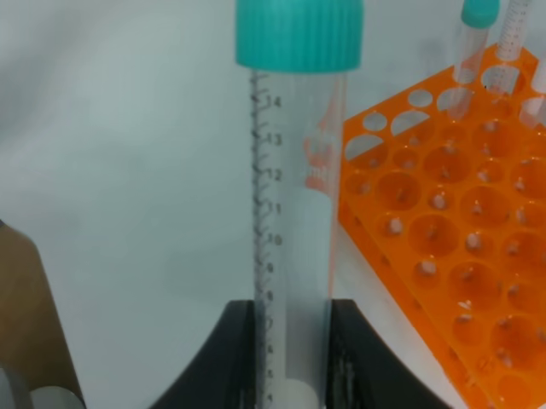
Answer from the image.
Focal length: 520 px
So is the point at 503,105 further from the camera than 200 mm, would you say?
Yes.
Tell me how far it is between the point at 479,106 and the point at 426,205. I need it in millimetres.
Approximately 93 mm.
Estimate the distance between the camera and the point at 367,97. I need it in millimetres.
Approximately 435 mm.
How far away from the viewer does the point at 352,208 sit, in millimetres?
Approximately 331 mm.
